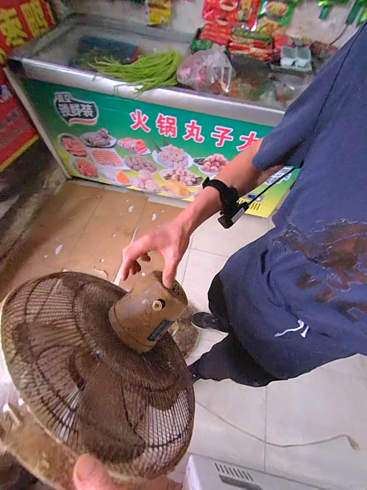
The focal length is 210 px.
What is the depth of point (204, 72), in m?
1.001
